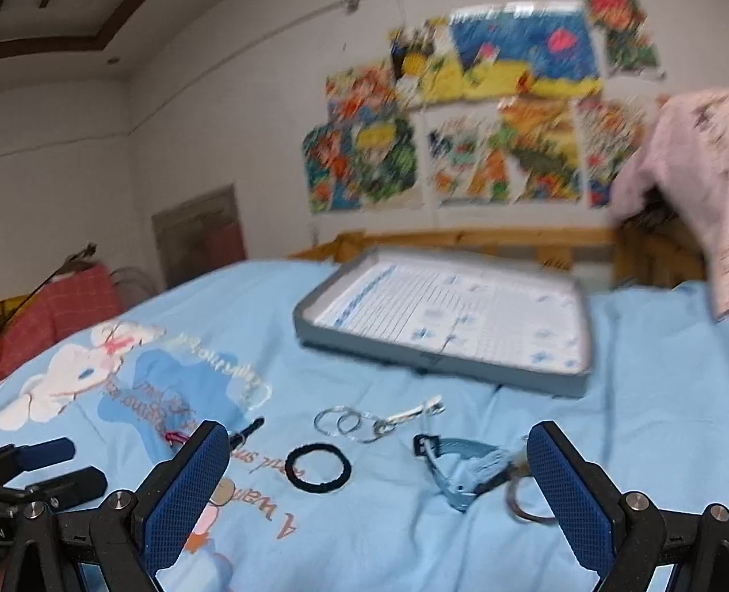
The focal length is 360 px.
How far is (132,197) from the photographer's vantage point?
2.154 meters

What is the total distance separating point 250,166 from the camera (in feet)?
5.211

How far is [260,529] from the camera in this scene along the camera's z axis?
0.193 m

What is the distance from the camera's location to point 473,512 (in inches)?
7.85

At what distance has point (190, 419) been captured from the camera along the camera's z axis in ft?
1.080

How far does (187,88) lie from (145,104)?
1.857 ft

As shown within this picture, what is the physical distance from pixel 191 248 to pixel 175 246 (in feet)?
0.643

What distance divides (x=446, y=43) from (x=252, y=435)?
4.374ft

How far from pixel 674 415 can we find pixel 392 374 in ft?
0.953

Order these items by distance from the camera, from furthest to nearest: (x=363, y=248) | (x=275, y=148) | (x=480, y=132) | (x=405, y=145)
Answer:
(x=275, y=148)
(x=363, y=248)
(x=405, y=145)
(x=480, y=132)

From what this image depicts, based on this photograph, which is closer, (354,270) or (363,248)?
(354,270)

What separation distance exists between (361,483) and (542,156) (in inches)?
45.31

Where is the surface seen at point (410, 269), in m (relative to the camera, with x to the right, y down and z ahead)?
(0.076, -0.045, 0.583)

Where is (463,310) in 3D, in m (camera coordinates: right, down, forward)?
(0.133, 0.018, 0.465)

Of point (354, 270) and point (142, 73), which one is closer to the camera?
point (354, 270)

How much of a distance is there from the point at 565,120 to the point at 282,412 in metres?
1.183

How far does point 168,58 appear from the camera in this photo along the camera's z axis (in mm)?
1670

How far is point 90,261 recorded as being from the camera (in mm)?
1830

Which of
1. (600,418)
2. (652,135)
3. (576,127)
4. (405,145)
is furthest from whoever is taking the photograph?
(405,145)

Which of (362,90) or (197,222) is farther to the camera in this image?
(197,222)

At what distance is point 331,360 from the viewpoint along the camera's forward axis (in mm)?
419

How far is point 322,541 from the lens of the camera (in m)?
0.184

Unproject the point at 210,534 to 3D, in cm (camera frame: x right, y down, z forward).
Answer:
(-10.5, 15.6, 18.0)
